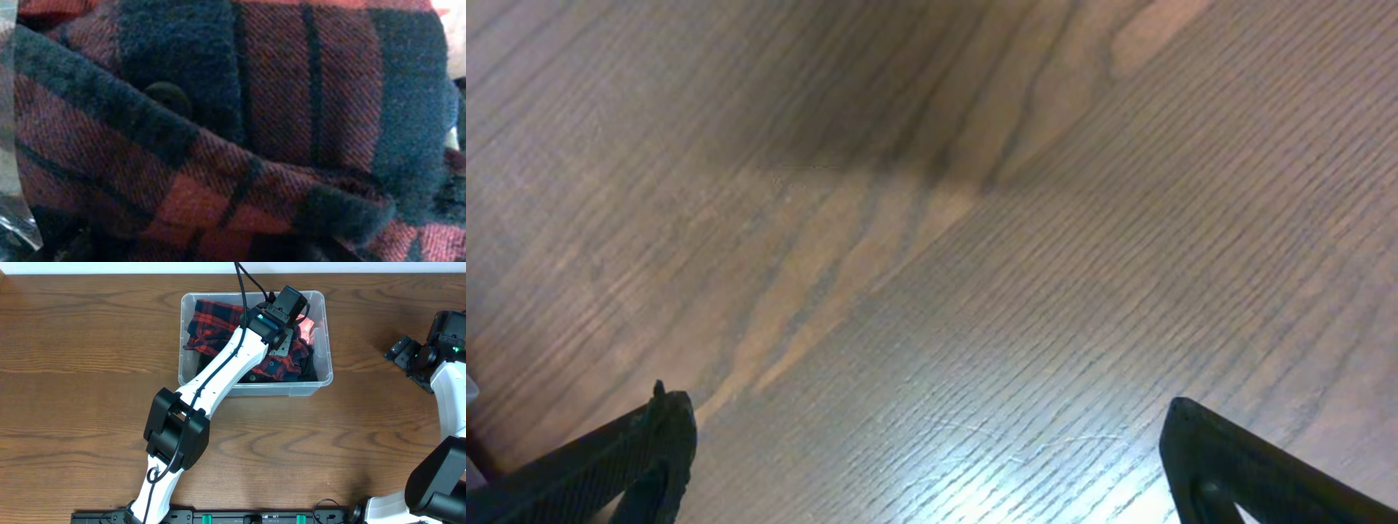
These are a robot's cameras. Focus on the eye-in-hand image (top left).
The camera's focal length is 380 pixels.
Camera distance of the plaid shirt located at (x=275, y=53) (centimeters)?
8.2 centimeters

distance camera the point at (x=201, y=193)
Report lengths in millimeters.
78 millimeters

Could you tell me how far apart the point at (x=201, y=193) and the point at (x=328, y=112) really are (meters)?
0.033 meters

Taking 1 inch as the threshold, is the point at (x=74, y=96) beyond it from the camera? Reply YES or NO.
YES

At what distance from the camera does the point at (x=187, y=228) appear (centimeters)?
8.2 centimeters

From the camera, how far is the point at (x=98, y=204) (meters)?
0.080 meters

